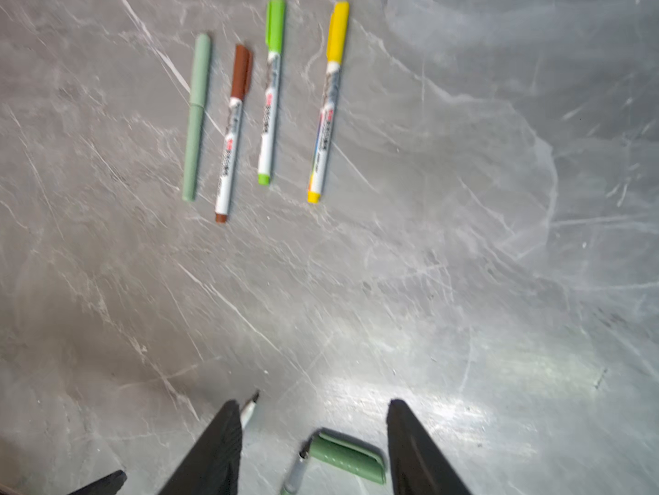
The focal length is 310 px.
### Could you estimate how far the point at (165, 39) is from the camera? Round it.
29 cm

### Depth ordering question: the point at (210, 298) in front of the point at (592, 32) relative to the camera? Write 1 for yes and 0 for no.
0

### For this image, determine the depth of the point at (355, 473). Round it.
23 cm

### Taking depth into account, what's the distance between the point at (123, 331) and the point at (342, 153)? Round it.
28 cm

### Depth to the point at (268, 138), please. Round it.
25 cm

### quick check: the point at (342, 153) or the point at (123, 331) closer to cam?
the point at (342, 153)

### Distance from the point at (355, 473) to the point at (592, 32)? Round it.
32 cm

